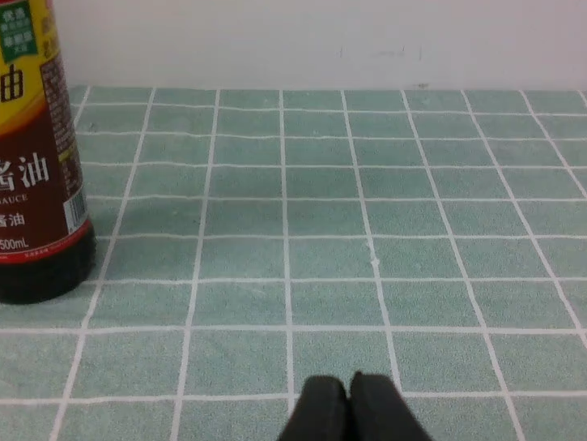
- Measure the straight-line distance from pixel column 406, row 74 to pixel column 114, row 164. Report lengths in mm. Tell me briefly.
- Looks like 252 mm.
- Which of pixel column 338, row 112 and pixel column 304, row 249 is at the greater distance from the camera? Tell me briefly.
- Pixel column 338, row 112 is further away.
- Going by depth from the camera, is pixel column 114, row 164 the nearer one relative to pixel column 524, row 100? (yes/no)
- Yes
